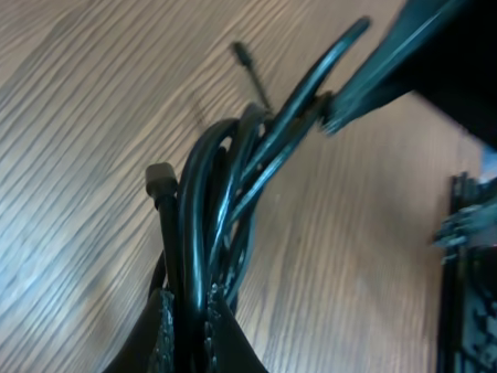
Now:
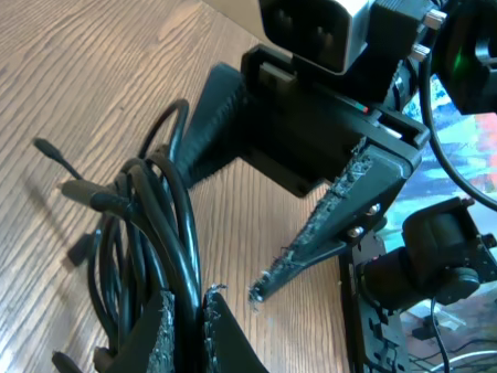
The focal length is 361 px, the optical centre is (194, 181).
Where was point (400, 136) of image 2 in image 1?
moved
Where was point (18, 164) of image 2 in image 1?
[131, 74]
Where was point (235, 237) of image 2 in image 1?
[337, 190]
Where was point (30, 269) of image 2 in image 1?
[134, 178]
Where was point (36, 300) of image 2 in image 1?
[137, 208]
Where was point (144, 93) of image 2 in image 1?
[263, 18]
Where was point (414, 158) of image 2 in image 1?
moved
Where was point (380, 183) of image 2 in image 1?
moved
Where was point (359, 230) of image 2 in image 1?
moved
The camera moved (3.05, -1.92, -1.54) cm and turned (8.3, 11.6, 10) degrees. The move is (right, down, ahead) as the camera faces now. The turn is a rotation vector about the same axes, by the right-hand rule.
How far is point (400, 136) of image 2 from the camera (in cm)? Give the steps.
Same point in image 1: it moved, so can't triangulate
Estimated depth ~ 16.5 cm
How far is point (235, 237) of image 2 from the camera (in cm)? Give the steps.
Same point in image 1: (337, 190)
Lens distortion: small
Corrected for the turn = (337, 190) rotated by (-8.3, -11.6, -10) degrees = (263, 223)
Parallax in x = 263 - 235 = 28 px
Pixels from centre = 263 - 194 = 69 px
Depth = (focal length * move right - pixels from centre * move ahead) / parallax = (361 * 3.05 - 69 * (-1.54)) / 28 = (1101.05 - (-106.26)) / 28 = 1207.31 / 28 = 43.1 cm
